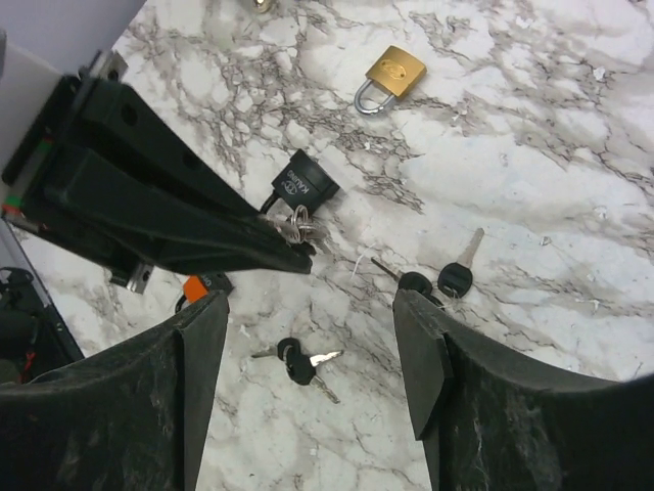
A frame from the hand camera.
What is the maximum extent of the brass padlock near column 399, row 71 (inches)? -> About 2.8 in.
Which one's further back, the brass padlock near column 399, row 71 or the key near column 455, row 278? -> The brass padlock.
